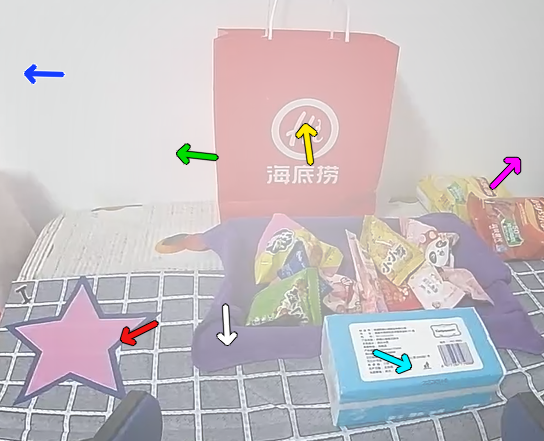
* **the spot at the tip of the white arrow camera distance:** 40 centimetres
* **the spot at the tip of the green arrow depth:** 66 centimetres
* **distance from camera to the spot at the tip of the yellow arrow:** 53 centimetres
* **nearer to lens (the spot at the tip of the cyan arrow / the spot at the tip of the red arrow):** the spot at the tip of the cyan arrow
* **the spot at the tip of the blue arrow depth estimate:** 55 centimetres
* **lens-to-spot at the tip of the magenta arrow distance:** 74 centimetres
